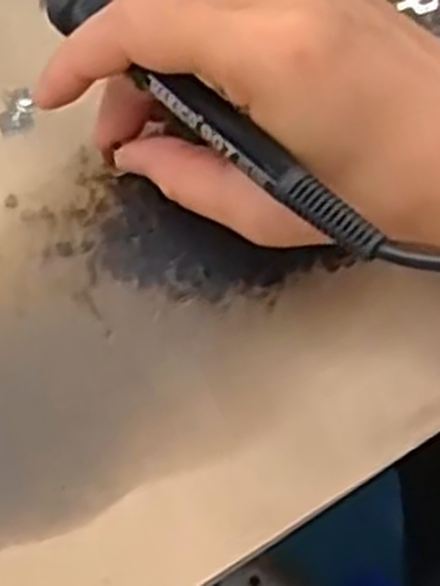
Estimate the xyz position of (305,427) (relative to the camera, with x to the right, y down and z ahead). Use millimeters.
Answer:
(29, 46, 330)

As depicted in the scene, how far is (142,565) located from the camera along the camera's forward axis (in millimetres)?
315

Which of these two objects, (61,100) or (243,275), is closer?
(61,100)

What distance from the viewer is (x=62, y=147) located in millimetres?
365

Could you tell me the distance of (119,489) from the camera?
0.32 m

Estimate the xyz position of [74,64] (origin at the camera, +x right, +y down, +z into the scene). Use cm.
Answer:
(-4.6, -7.3, 29.5)

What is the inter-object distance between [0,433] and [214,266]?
0.10 metres

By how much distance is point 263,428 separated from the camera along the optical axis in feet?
1.08

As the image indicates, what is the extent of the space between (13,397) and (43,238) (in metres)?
0.06

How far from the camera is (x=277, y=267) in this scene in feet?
1.15

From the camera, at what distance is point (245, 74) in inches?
10.57

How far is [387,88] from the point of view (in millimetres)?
277

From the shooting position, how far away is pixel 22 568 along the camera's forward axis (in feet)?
1.03

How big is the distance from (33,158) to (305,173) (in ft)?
0.44

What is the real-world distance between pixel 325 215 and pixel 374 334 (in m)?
0.09

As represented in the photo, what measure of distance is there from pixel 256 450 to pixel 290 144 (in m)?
0.11

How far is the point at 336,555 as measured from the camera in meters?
0.83

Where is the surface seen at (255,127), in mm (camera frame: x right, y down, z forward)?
(10, -49, 281)

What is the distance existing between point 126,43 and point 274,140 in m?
0.05
